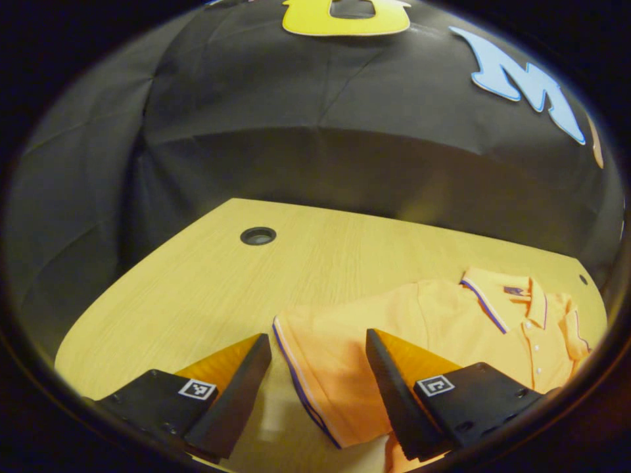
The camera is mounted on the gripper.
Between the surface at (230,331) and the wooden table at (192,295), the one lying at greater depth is the wooden table at (192,295).
